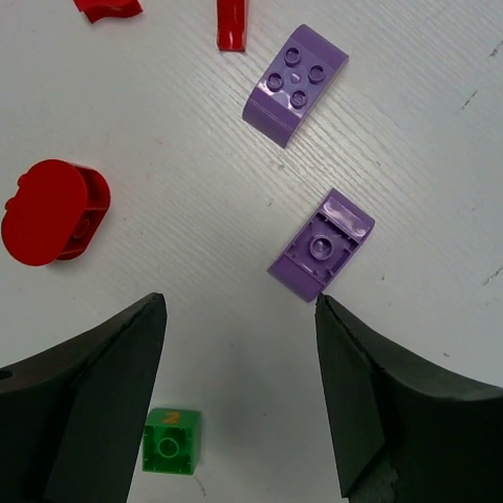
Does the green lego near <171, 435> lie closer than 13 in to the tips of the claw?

Yes

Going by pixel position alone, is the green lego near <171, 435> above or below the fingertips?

Below

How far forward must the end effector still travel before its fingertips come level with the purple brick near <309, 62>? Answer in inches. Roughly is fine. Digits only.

5

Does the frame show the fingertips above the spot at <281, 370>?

Yes

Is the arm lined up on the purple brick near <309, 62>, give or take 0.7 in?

No

